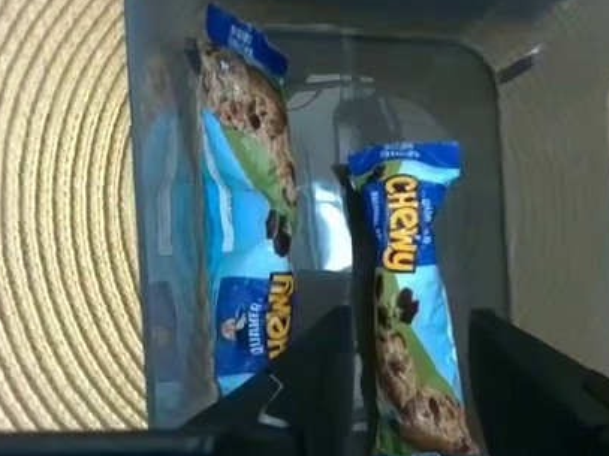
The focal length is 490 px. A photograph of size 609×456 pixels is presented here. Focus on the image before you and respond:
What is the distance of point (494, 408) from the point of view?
0.08 m

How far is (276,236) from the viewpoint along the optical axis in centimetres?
15.2

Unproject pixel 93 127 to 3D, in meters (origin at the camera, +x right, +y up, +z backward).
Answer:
(-0.072, 0.035, -0.179)

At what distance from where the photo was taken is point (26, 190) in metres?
0.18

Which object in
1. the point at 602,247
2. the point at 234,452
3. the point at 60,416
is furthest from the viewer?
the point at 60,416

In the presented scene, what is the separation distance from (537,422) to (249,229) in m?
0.10

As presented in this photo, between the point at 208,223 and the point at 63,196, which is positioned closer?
the point at 208,223

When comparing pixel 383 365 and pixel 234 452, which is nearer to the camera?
pixel 234 452

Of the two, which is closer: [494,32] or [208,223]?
[208,223]

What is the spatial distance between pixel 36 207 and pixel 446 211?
0.15 m

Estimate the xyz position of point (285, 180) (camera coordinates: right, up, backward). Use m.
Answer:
(-0.006, 0.015, -0.156)

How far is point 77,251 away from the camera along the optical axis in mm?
177

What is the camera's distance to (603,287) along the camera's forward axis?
148 mm

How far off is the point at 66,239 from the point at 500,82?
0.576 ft

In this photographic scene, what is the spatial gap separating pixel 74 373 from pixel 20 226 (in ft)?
0.17

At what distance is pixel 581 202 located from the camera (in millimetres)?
159

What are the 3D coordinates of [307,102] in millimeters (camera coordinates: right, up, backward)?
(2, 48, -187)

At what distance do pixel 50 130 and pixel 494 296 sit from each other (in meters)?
0.18

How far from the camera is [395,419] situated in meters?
0.17

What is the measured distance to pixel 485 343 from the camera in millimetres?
86

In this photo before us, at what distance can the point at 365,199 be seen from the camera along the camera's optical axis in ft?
0.56

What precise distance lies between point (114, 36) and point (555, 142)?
0.16m

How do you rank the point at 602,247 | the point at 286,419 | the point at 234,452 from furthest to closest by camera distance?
1. the point at 602,247
2. the point at 286,419
3. the point at 234,452
